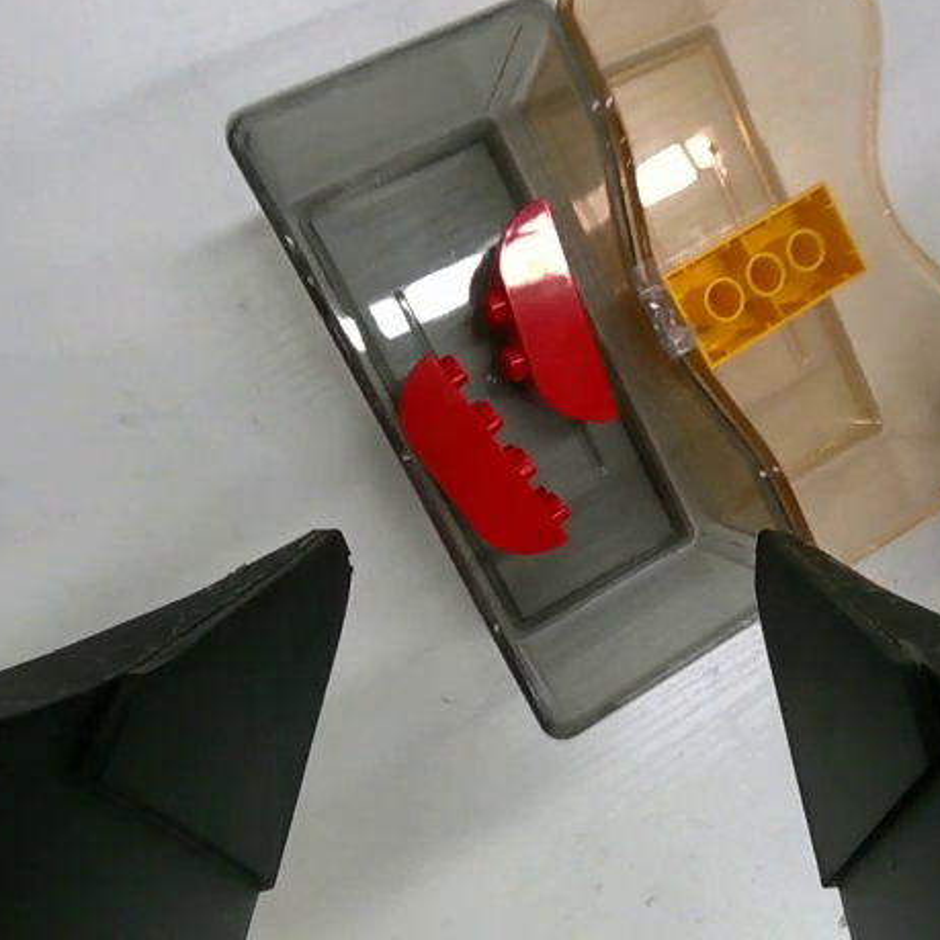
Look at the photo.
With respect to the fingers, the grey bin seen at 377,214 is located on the left.
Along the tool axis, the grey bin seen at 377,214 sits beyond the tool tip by 12.3 centimetres.
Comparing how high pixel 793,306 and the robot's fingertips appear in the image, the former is higher.
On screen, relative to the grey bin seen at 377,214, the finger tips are lower.
